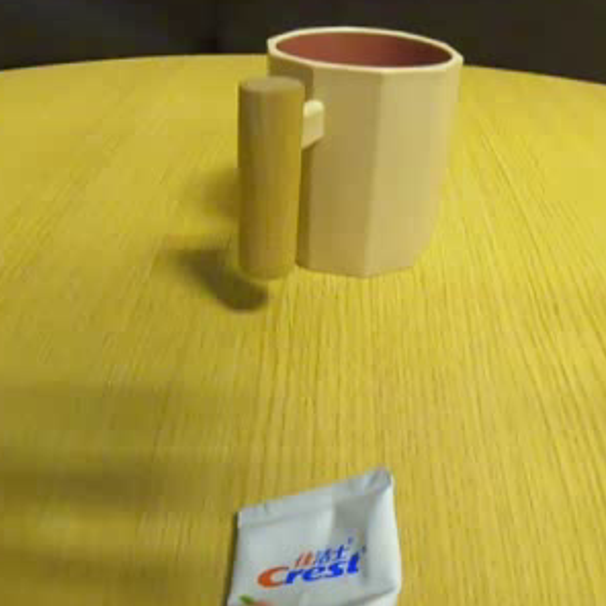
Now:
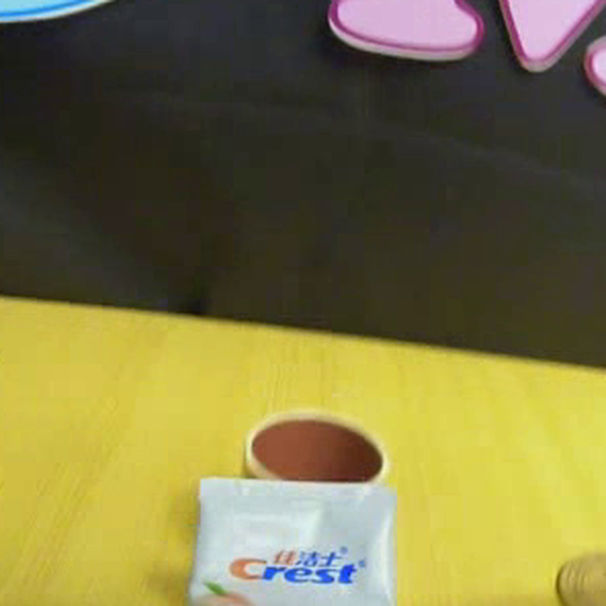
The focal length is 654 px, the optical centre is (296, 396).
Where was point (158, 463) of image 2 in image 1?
[173, 167]
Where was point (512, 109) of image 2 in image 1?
out of view
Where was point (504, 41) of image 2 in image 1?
out of view
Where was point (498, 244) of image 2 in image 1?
out of view
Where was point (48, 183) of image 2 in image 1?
out of view
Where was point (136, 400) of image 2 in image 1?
[149, 125]
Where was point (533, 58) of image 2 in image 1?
out of view
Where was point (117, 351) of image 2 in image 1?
[126, 95]
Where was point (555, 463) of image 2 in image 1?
out of view
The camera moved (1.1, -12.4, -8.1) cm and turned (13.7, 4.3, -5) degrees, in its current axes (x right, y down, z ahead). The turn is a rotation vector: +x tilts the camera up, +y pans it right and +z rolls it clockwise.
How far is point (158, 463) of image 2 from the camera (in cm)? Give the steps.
Same point in image 1: (173, 167)
Lens distortion: too large to triangulate
Estimated depth ≈ 45.8 cm
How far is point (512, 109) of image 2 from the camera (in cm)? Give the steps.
Same point in image 1: out of view, so can't triangulate
Estimated depth ≈ 45.2 cm
